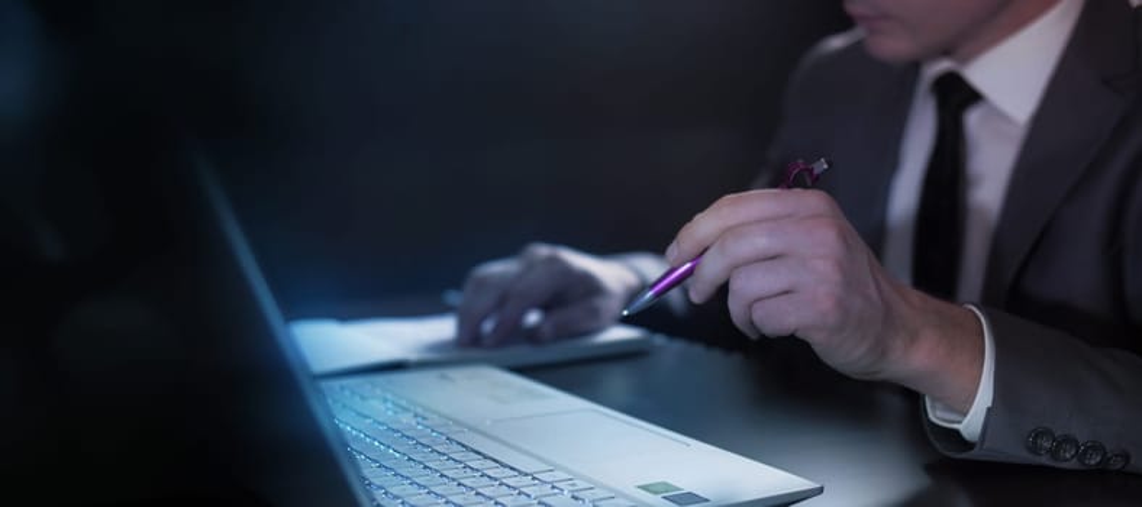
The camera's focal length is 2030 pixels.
The black necktie and the laptop touchpad: which is further from the camera?
Answer: The black necktie
What depth does the camera see the white shirt cuff at <981, 393> at?
Answer: 106.1 cm
Find the depth of the surface at <487, 351>.
Answer: 129.2 cm
